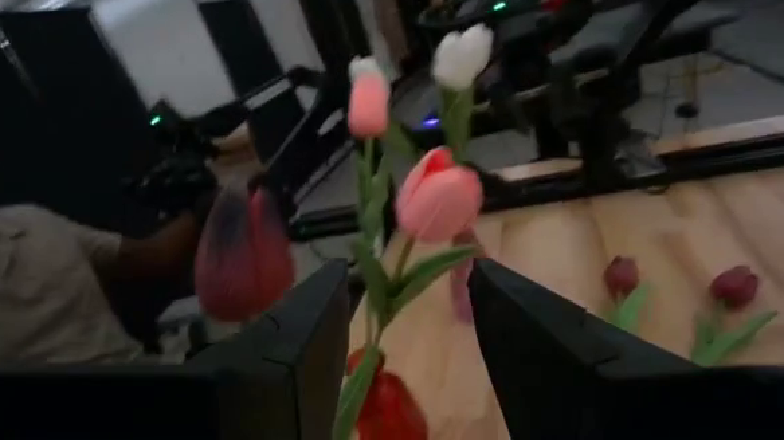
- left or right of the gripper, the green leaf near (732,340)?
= right
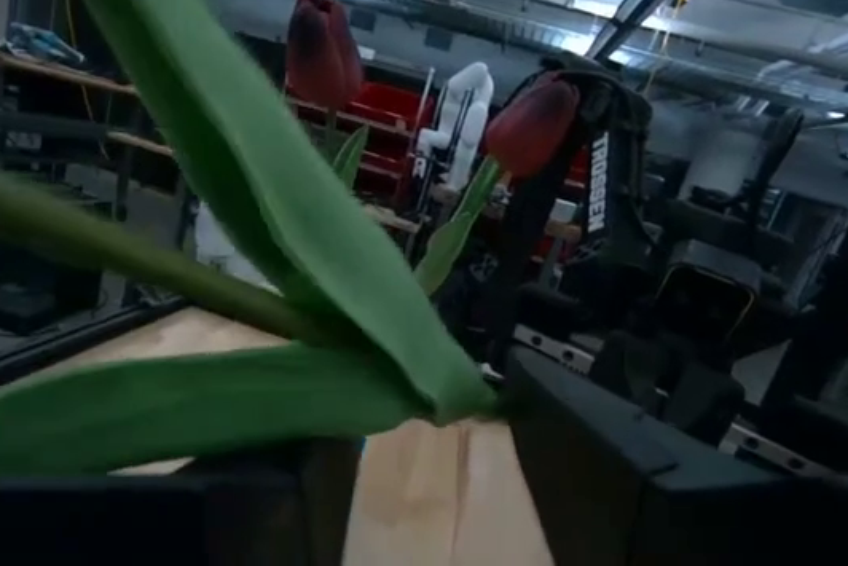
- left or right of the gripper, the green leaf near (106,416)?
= left
